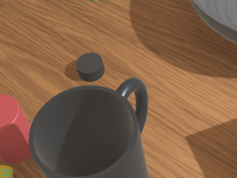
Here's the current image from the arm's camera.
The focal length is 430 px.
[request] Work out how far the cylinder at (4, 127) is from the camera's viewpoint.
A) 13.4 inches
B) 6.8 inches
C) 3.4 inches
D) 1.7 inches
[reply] A
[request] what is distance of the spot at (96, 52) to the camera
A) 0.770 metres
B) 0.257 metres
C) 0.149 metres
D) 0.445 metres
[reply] D
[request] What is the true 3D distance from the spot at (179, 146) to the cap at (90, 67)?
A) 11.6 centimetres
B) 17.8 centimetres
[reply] A
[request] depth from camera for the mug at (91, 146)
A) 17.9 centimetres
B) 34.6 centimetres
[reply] B
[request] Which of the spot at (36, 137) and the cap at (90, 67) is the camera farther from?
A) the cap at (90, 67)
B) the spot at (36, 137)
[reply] A
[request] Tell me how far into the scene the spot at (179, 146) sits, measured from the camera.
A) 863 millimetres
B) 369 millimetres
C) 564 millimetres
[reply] B
